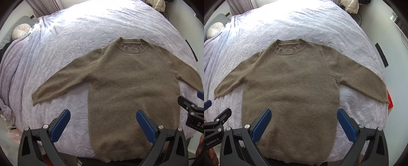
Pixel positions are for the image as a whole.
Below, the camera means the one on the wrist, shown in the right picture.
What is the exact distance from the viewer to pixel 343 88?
0.765ft

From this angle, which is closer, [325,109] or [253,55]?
[325,109]

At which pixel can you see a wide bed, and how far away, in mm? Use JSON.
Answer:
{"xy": [318, 25], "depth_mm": 346}

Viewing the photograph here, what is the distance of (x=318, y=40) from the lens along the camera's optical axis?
0.297 metres

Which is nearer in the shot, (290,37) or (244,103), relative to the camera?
(244,103)

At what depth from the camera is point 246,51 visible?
327 millimetres

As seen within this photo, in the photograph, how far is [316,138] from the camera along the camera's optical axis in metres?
0.189

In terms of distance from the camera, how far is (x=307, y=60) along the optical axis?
26.8 centimetres

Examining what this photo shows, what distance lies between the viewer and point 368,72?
238 millimetres

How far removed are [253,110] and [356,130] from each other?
271 mm

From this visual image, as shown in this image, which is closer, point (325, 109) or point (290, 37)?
point (325, 109)

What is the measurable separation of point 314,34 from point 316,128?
1.266 ft

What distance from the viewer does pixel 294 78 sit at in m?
0.246

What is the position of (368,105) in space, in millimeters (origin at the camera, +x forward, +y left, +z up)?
(205, -227, -67)

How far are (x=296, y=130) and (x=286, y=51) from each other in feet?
0.930

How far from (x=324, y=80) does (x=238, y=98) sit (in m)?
0.360

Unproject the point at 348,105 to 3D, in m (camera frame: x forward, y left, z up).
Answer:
(0.217, -0.141, -0.058)

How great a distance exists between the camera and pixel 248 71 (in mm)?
264
